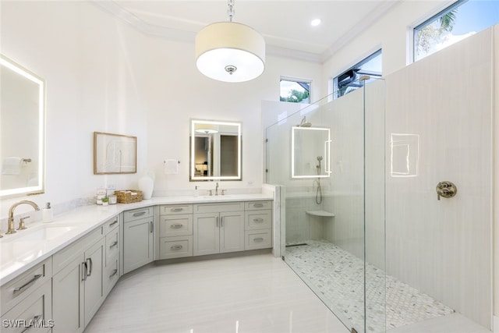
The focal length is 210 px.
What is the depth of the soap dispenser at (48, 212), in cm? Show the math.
Edge pixels: (47, 202), (47, 222)
Actual span ≈ 18.2 cm
Span in the image = 222 − 202 = 20 px
Depth = focal length × actual span ÷ span in the image = 210 × 18.2 ÷ 20 = 191.1 cm
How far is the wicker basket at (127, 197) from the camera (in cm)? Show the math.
Edge pixels: (114, 194), (142, 193)
Actual span ≈ 37.5 cm
Span in the image = √((142 − 114)² + (194 − 193)²) = 28 px
Depth = focal length × actual span ÷ span in the image = 210 × 37.5 ÷ 28 = 281.2 cm
